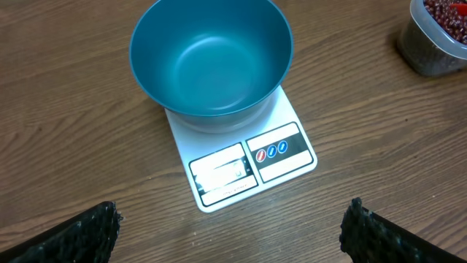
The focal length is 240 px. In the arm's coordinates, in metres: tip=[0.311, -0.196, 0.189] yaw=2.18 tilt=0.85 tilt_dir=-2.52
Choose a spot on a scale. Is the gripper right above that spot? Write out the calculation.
Scale: at (248, 164)
Going straight down, the gripper lands at: (234, 224)
Error right in the picture ≈ 0.016 m
Error up in the picture ≈ 0.066 m
Picture right, in the arm's axes = (cos(yaw), sin(yaw)) = (cos(2.18), sin(2.18)) = (-0.572, 0.820)
Picture up, in the arm's axes = (-sin(yaw), cos(yaw)) = (-0.820, -0.572)
Move = error right · picture right + error up · picture up = 0.016 · (-0.572, 0.820) + 0.066 · (-0.820, -0.572) = (-0.063, -0.025) m
Target = tip + move = (0.311, -0.196) + (-0.063, -0.025) = (0.248, -0.221) m
Length of the move = √((-0.063)² + (-0.025)²) = 0.068 m
Lined up (within 0.02 m)? 0.068 ≥ 0.02, so no
